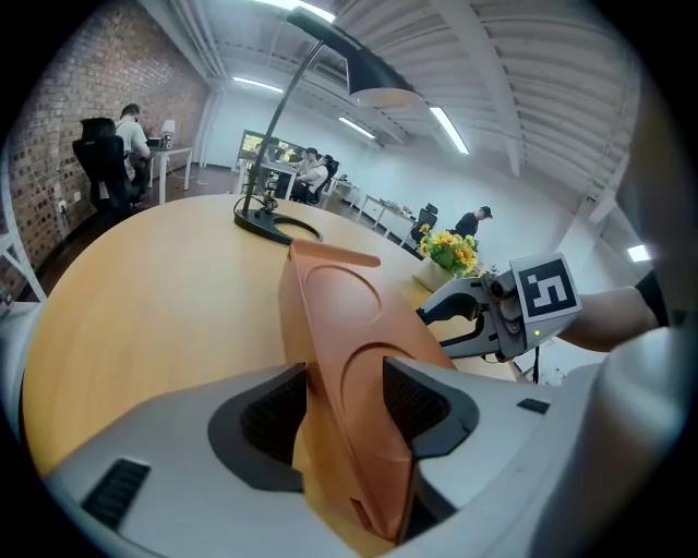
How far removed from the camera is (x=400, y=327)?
0.138 m

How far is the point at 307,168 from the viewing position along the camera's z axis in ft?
7.328

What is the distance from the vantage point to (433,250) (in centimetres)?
39.0

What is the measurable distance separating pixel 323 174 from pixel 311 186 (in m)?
0.230

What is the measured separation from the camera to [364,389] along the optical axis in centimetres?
8.4

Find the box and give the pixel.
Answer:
[339, 300]

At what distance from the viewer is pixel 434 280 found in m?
0.399

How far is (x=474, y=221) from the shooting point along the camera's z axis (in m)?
1.668

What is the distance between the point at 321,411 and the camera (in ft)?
0.238

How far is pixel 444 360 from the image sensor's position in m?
0.127

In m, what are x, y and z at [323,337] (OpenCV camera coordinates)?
(-0.015, 0.037, 0.095)

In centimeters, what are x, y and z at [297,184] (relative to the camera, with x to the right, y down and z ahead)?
(-70.0, -123.2, 200.2)
